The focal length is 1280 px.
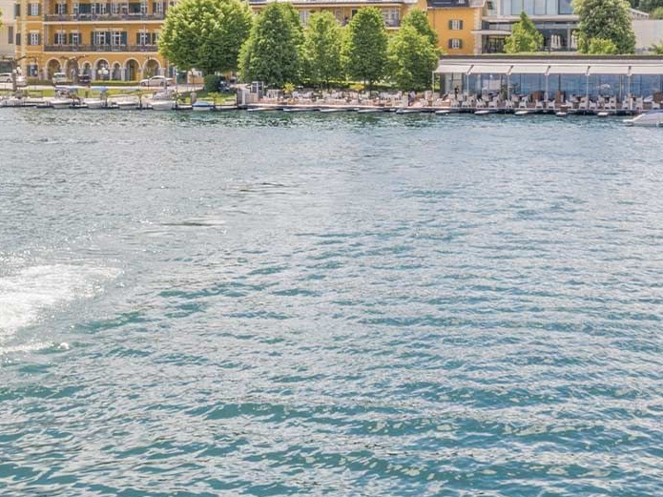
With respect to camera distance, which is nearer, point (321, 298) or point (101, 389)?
point (101, 389)

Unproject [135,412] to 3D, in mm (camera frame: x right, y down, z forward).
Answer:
(-4209, 3546, 27521)

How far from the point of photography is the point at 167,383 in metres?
29.8

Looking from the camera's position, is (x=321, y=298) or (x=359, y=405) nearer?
(x=359, y=405)

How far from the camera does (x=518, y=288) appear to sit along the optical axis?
141ft

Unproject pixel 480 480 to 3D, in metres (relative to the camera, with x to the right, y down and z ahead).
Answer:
(2.68, 4.25, 24.40)

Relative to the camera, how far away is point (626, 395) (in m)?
30.7

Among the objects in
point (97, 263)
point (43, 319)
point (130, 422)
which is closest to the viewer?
point (130, 422)

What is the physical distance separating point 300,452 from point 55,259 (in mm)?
21786

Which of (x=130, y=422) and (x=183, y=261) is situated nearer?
(x=130, y=422)

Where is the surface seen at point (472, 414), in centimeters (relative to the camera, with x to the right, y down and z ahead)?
(297, 356, 2847)

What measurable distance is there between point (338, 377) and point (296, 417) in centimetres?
351

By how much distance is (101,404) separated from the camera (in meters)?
27.9

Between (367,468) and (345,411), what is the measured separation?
3572 mm

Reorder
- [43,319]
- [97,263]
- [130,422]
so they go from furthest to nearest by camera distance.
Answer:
[97,263]
[43,319]
[130,422]

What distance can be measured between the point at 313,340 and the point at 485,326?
5328mm

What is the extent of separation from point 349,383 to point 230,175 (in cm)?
4699

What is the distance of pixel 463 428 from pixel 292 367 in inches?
224

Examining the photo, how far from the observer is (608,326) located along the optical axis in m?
37.8

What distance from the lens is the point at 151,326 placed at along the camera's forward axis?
3551cm

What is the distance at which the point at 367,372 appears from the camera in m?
31.6

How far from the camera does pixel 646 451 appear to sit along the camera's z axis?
26.7m

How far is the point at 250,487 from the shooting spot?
76.7 ft
